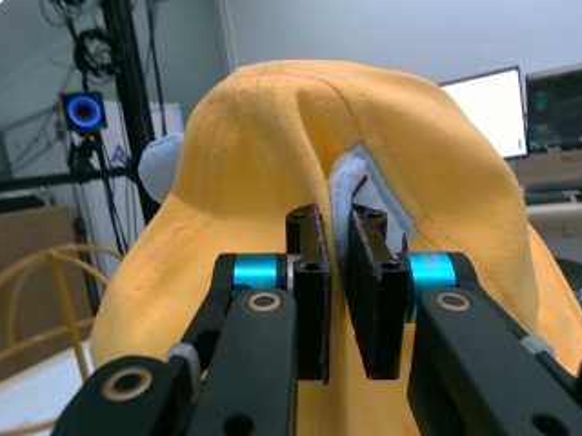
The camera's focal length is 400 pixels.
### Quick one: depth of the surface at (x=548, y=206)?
1363 mm.

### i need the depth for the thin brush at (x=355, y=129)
Not in view.

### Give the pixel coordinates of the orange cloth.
(x=271, y=164)

